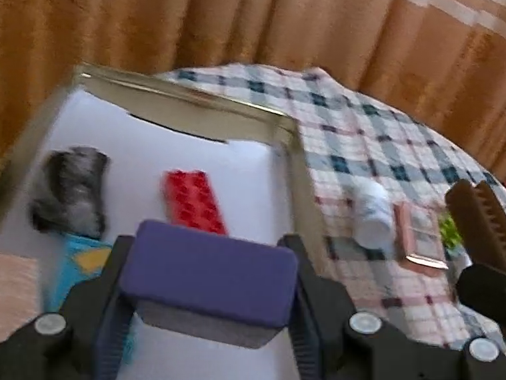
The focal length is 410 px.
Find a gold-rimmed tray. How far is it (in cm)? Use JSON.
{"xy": [296, 181], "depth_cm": 30.7}
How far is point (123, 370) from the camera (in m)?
0.185
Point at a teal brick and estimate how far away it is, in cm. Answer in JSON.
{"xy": [79, 265], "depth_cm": 19.5}
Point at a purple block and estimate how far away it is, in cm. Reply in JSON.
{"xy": [209, 285], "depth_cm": 8.4}
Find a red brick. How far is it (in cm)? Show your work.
Position in the image: (194, 202)
Opposite edges: (166, 213), (215, 197)
Apparent size = √((215 - 166)² + (213 - 197)²) = 52 px
Real size ≈ 3.5 cm
Depth = focal length × real size / apparent size = 410 × 3.5 / 52 = 27.6 cm
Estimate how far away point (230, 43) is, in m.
0.668
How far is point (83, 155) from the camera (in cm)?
26.1
